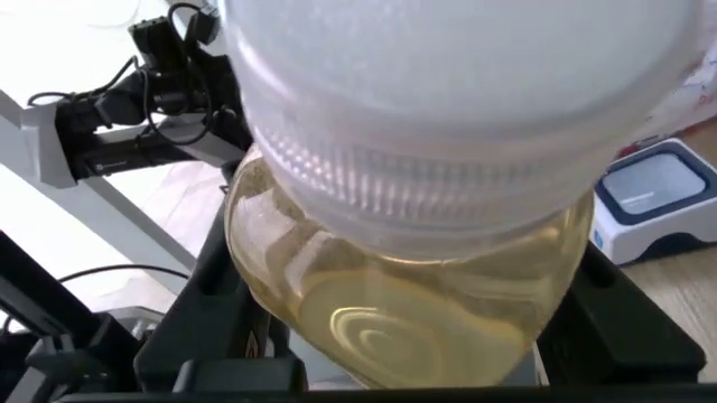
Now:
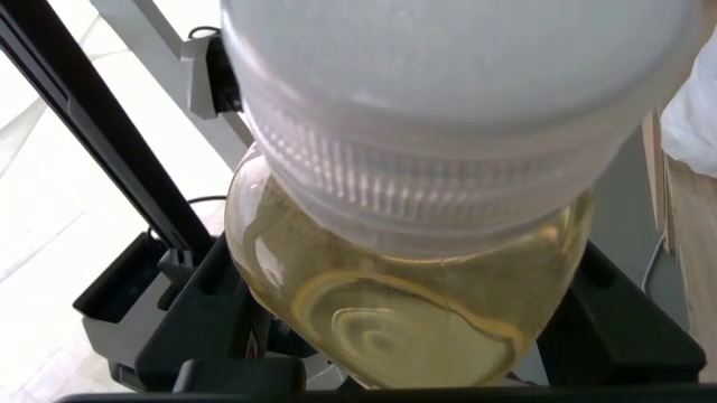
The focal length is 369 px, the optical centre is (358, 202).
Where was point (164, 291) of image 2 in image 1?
[34, 389]
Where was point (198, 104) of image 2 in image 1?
[52, 173]
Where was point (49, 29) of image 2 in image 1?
out of view
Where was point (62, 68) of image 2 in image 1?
out of view
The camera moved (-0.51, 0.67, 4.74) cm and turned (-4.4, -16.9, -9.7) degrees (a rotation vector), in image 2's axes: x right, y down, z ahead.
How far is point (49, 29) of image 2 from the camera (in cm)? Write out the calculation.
In image 1: out of view, so can't triangulate
Estimated depth ~ 22.5 cm
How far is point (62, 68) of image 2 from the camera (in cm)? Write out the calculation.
In image 1: out of view, so can't triangulate
Estimated depth ~ 23.5 cm
